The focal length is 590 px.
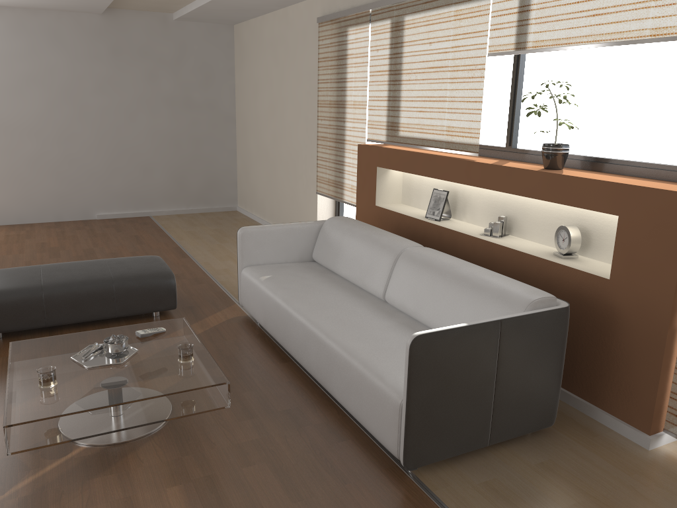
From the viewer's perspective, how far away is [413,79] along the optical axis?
14.1ft

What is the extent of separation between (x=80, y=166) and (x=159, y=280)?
4025mm

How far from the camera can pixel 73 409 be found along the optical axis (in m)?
2.39

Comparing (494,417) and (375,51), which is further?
(375,51)

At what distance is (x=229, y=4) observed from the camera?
20.3ft

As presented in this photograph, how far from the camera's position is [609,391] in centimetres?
292

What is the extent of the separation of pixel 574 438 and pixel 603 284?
760mm

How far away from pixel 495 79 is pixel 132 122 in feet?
17.1

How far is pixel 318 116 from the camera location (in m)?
5.75

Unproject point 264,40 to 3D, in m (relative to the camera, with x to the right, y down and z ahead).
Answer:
(-0.87, -2.52, 6.90)

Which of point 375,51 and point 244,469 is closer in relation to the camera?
point 244,469

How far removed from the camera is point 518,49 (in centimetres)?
335

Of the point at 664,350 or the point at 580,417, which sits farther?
the point at 580,417

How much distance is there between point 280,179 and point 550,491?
16.6 ft

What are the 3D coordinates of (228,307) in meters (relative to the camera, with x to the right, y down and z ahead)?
(-0.84, 0.41, 4.50)

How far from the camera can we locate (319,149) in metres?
5.81

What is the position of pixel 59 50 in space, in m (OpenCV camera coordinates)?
(-3.33, -2.43, 7.00)

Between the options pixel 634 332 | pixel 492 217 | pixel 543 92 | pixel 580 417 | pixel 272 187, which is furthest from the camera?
pixel 272 187

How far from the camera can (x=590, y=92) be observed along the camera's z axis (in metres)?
3.26

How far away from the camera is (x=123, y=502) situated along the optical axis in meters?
2.30

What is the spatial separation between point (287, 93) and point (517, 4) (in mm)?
3523

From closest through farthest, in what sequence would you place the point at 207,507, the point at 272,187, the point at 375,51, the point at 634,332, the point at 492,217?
the point at 207,507 → the point at 634,332 → the point at 492,217 → the point at 375,51 → the point at 272,187

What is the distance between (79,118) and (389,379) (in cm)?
624
